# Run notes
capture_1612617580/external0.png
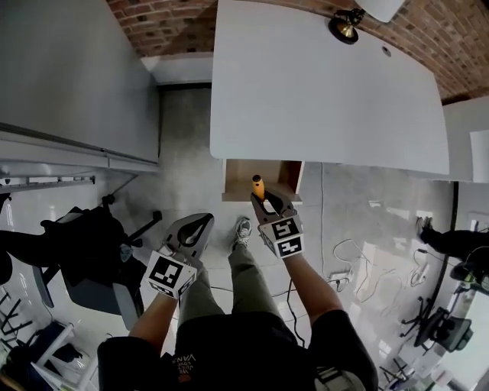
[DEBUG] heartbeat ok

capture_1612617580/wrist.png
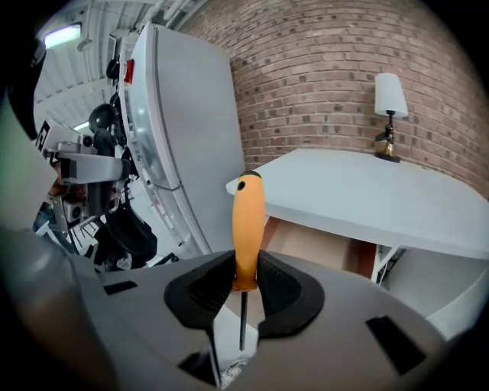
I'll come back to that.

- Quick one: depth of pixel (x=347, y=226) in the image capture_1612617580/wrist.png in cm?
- 13.2 centimetres.
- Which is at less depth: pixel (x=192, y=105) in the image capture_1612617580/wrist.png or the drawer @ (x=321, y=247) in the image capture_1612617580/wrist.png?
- The drawer @ (x=321, y=247) in the image capture_1612617580/wrist.png.
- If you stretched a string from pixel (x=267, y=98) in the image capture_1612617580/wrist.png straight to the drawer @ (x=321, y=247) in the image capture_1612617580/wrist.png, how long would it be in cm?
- 84.8 centimetres.
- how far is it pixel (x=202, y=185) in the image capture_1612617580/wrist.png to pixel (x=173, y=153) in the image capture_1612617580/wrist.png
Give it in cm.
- 22.0 centimetres.
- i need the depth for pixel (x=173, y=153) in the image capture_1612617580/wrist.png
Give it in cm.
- 43.4 centimetres.
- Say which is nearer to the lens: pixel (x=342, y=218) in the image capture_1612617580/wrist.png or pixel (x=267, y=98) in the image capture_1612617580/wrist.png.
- Pixel (x=342, y=218) in the image capture_1612617580/wrist.png.
